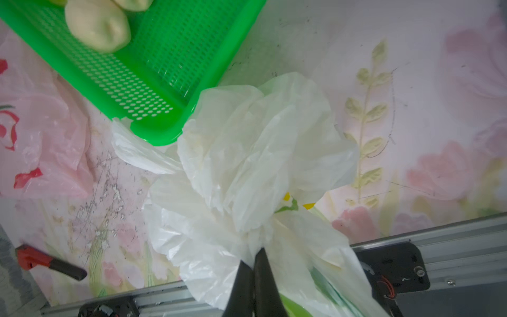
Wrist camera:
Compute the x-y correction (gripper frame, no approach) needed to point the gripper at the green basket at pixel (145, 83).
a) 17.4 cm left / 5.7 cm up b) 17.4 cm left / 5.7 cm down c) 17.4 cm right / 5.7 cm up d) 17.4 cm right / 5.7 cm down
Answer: a
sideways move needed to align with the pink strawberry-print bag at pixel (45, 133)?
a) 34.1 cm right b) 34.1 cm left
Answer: b
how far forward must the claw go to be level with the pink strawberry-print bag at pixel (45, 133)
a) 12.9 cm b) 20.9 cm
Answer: b
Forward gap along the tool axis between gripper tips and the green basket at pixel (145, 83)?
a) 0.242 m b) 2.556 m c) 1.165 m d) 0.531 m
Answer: a
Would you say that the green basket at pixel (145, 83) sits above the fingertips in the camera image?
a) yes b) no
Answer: a
